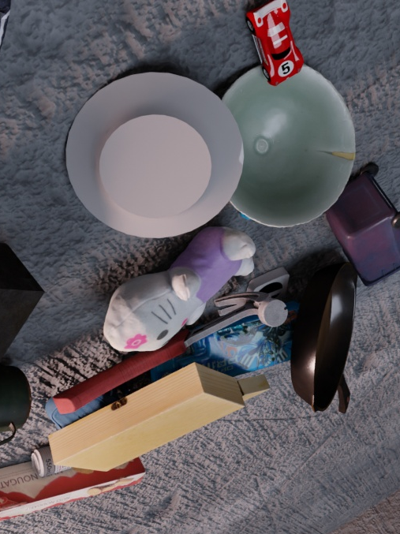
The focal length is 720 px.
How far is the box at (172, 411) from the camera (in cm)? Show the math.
Edges: (63, 465), (256, 376)
Actual size: about 30.9 cm
Size in the image = sqrt((256 - 63)^2 + (465 - 376)^2) = 213 px
Distance from the camera = focal length * actual size / size in the image = 720 * 30.9 / 213 = 104.5 cm
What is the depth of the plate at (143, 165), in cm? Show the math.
Edges: (65, 155), (243, 155)
Actual size: about 17.2 cm
Size in the image = 243 - 65 = 178 px
Distance from the camera = focal length * actual size / size in the image = 720 * 17.2 / 178 = 69.6 cm
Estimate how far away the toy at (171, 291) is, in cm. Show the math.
Edges: (107, 342), (250, 237)
Actual size: about 21.9 cm
Size in the image = sqrt((250 - 107)^2 + (342 - 237)^2) = 177 px
Distance from the camera = focal length * actual size / size in the image = 720 * 21.9 / 177 = 89.1 cm
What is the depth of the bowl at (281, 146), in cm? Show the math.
Edges: (304, 64), (303, 223)
Actual size: about 17.2 cm
Size in the image = sqrt((304 - 303)^2 + (223 - 64)^2) = 159 px
Distance from the camera = focal length * actual size / size in the image = 720 * 17.2 / 159 = 77.9 cm
